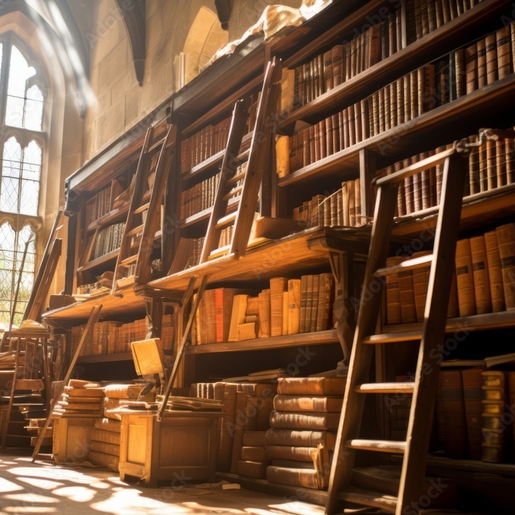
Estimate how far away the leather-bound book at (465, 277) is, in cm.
316.9
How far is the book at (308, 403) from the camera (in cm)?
355.7
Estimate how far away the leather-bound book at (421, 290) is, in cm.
337.7
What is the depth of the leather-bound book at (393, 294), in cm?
351.0
